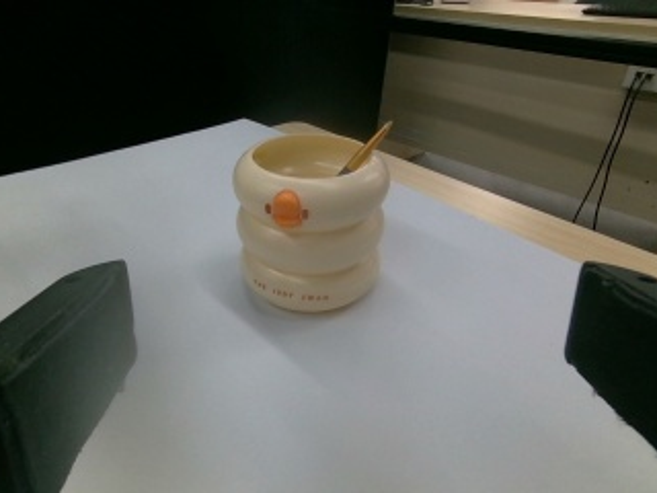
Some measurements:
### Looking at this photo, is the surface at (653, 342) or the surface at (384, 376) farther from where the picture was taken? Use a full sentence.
Between the surface at (653, 342) and the surface at (384, 376), the more distant from the lens is the surface at (384, 376).

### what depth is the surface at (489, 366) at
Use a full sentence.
The estimated depth of the surface at (489, 366) from the camera is 270 millimeters.

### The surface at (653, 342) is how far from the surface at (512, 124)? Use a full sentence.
The surface at (512, 124) and the surface at (653, 342) sit about 1533 millimeters from each other.

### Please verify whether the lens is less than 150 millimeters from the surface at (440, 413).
Nope.

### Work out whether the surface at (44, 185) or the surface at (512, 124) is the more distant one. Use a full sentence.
Given the surface at (44, 185) and the surface at (512, 124), the farther one from the lens is the surface at (512, 124).

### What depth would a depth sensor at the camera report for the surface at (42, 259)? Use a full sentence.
The camera is separated from the surface at (42, 259) by 351 millimeters.

